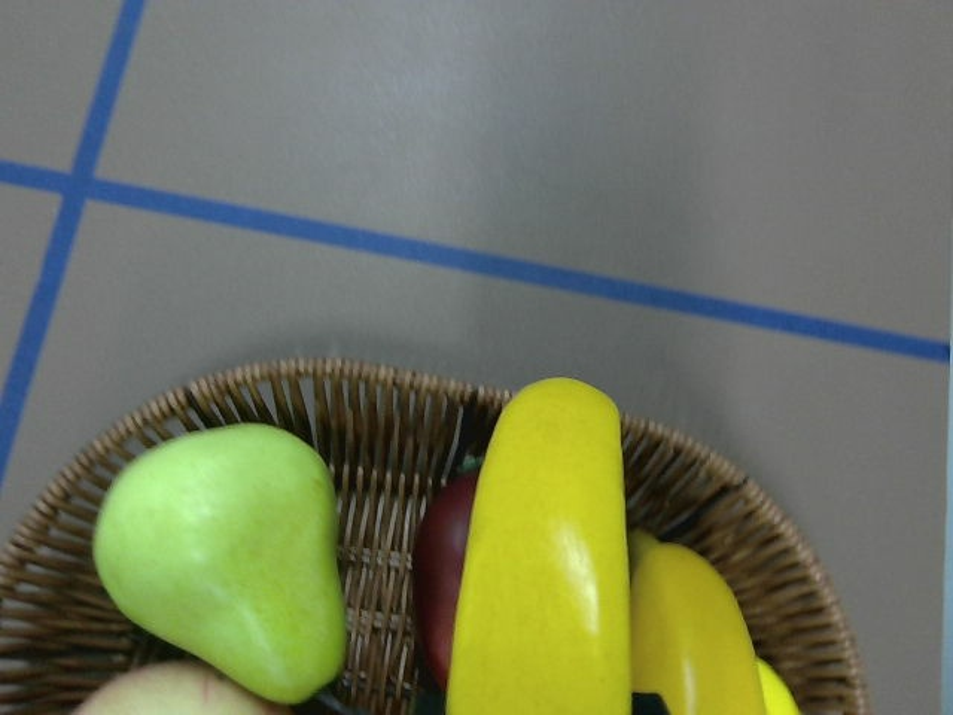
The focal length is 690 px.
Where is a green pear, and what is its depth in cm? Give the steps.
Location: (222, 551)
Endpoints: (207, 431), (225, 674)
Apparent span = sqrt((225 - 207)^2 + (674 - 431)^2) = 244 px
Actual span: about 7.5 cm
Depth = focal length * actual span / apparent span = 690 * 7.5 / 244 = 21.2 cm
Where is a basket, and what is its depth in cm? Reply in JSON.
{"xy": [371, 396], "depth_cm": 25.5}
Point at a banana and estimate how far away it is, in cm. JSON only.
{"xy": [542, 568], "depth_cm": 15.1}
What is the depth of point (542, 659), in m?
0.139
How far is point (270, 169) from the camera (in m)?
0.303
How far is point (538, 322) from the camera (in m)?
0.303
